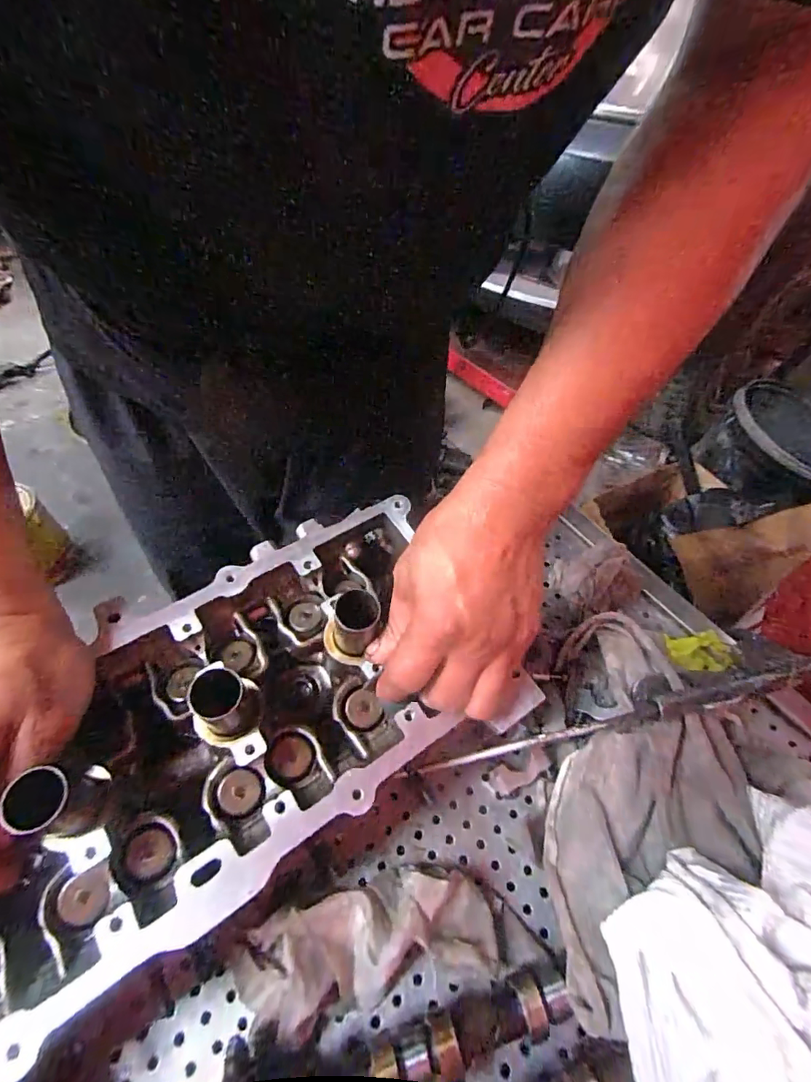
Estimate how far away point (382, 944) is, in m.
0.28
